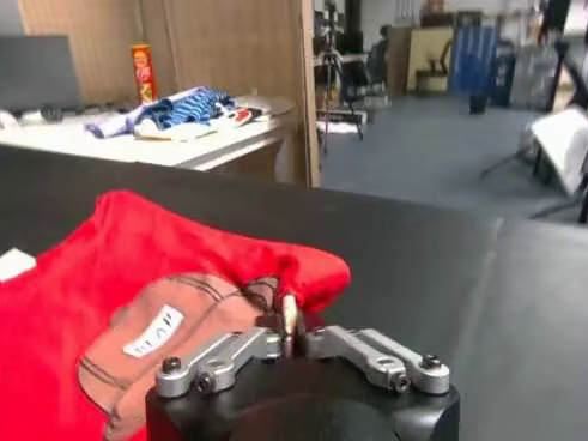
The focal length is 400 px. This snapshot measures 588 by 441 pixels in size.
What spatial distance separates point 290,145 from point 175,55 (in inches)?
22.76

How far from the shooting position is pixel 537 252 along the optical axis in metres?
0.262

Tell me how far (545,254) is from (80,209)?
53.3cm

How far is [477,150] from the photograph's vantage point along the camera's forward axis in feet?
7.579

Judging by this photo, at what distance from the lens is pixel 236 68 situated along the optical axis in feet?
4.442

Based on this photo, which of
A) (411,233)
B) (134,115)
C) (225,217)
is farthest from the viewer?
(134,115)

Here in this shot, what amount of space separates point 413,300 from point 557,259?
92 mm

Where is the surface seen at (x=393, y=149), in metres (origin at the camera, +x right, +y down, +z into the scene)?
(0.648, -0.468, 2.648)

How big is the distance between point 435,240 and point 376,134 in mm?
2780

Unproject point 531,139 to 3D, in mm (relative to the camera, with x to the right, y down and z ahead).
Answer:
(1303, -445, 2253)

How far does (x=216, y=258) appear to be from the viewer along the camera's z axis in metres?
0.264

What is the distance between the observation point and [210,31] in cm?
131.2

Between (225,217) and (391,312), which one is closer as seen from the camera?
(391,312)

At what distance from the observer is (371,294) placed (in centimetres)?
26.5

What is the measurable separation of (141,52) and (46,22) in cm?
52.3

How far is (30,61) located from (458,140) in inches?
88.75

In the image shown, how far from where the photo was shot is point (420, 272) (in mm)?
272

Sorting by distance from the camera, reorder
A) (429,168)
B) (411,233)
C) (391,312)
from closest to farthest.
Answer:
(391,312) < (411,233) < (429,168)

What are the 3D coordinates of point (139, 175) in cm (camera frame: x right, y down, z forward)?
(-24.9, -7.2, 62.2)

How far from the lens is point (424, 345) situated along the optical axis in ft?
0.732

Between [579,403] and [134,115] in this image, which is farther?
[134,115]

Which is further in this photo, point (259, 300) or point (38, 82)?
point (38, 82)

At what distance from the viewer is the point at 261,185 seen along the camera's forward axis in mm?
472
